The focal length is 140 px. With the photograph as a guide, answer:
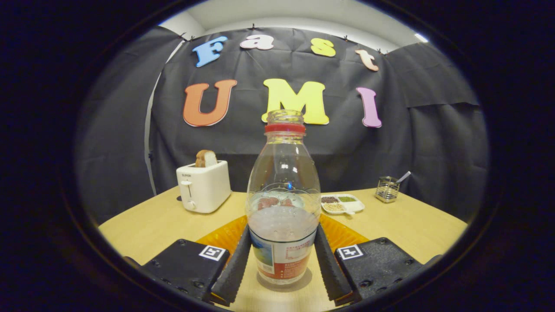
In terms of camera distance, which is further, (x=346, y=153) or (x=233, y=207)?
(x=346, y=153)

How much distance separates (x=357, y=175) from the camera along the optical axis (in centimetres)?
71.3

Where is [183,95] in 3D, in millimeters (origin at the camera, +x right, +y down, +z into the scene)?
(-570, -441, 592)

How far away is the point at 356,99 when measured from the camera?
682mm

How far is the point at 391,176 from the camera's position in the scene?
29.22 inches

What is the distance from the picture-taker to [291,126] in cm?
9.4

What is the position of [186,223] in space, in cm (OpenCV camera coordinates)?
(-27.5, 20.7, 30.8)

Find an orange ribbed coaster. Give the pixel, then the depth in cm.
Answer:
[221, 235], 9.3 cm

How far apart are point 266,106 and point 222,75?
363mm

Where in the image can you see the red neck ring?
[285, 129]

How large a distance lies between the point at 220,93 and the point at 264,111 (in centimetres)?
27.3

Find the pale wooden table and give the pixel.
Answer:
(407, 225)

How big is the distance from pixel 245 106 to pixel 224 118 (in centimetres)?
12.2

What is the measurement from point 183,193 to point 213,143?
35.0cm

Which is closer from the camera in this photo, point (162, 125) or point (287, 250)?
point (287, 250)

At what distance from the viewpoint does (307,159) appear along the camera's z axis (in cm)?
10.2

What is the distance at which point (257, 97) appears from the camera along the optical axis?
640 mm

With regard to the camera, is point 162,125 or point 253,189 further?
point 162,125

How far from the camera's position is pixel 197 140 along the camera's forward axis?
2.043 ft

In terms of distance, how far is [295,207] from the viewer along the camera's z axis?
3.56 inches
